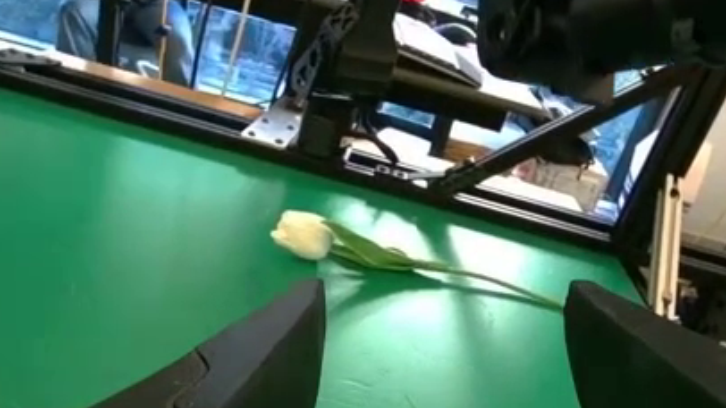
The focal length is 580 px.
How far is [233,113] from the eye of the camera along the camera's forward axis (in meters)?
0.706

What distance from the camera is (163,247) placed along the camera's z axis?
44.5 cm

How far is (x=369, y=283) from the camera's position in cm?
47.3

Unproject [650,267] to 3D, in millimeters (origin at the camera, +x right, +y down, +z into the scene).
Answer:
(304, 67, 596)

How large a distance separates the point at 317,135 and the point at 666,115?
0.374m

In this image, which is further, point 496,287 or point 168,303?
point 496,287

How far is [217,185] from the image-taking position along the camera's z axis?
0.560m

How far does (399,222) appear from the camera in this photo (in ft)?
1.933

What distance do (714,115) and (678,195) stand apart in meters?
0.090

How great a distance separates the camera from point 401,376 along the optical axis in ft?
1.250

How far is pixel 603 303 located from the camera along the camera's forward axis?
9.2cm

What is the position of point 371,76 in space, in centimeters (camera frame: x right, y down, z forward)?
(0.9, -13.0, 59.0)

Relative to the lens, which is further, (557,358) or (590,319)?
(557,358)

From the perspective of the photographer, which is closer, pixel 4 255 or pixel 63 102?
pixel 4 255

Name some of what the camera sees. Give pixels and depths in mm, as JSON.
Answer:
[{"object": "white bud", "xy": [303, 235], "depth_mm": 462}]

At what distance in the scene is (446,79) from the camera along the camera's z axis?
0.944 meters

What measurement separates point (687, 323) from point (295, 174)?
0.492 metres

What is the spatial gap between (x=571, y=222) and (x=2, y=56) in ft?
2.244
